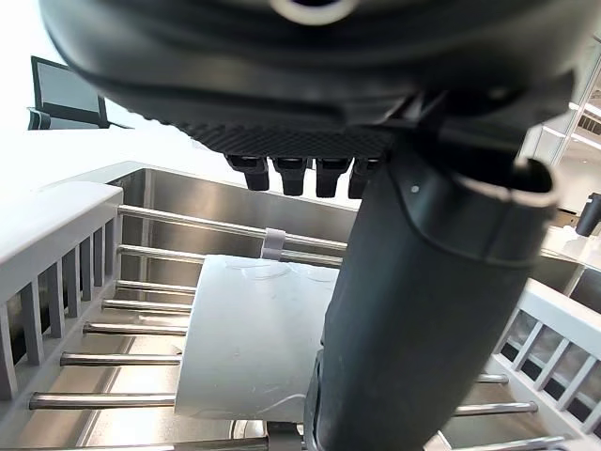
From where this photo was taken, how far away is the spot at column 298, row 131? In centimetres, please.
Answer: 6.2 centimetres.
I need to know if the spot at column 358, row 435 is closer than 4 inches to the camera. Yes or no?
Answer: Yes.
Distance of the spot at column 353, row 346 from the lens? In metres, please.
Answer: 0.064 metres.
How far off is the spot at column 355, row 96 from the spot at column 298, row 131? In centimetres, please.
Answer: 1.8 centimetres.
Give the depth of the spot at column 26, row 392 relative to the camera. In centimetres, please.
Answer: 12.1 centimetres.
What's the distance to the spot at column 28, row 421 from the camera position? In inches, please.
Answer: 4.7 inches.
